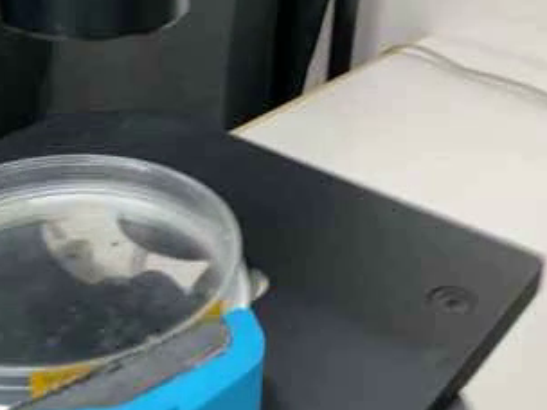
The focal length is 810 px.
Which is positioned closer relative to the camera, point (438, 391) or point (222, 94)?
point (438, 391)

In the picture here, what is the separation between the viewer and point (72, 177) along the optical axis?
22.7 cm

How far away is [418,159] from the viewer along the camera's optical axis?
0.746 metres

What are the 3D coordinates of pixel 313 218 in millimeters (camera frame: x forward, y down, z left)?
(260, 4, -13)

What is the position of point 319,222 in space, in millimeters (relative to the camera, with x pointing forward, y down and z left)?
(258, 5, -15)

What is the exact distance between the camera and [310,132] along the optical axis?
790 mm

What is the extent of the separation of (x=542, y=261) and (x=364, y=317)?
63mm

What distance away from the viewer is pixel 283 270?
23.6 cm

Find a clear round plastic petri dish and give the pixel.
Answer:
[54, 292]

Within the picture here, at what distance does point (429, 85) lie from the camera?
0.880 m

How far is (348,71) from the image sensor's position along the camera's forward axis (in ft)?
3.261

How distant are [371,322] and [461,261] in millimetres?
41

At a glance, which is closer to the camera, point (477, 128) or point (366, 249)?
point (366, 249)

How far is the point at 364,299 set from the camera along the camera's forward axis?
0.226 meters

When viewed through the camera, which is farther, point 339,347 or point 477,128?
point 477,128

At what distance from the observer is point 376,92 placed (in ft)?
2.835

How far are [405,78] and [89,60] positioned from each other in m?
0.342

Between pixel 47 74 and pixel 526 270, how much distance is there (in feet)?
1.947
